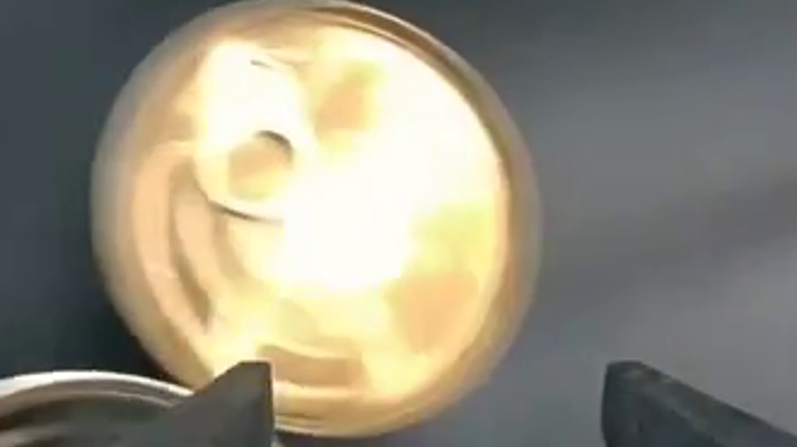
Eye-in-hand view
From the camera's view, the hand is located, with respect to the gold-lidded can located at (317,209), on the right.
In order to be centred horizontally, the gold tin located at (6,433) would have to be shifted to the right.
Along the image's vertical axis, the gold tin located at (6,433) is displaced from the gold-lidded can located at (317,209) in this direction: down.
